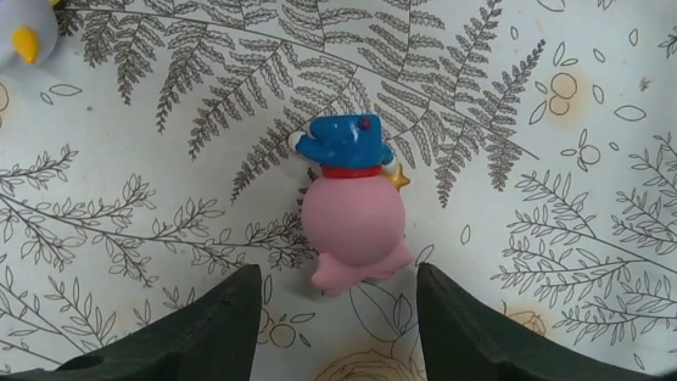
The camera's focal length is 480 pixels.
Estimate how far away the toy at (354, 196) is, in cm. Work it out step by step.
Actual span ≈ 4.6 cm
Edges: (341, 116), (367, 276)
Apparent span = √((367 − 341)² + (276 − 116)²) = 162 px
Depth = focal length × actual span / apparent span = 480 × 4.6 / 162 = 13.6 cm
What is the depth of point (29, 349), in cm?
15.2
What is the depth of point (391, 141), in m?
0.152
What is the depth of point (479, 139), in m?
0.153
